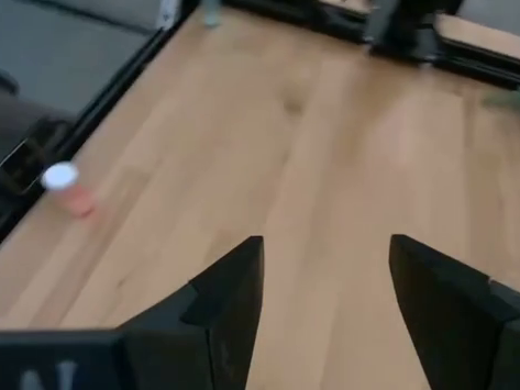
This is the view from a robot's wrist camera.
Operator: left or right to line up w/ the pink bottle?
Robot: left
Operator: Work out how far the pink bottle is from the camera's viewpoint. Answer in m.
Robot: roughly 0.325 m
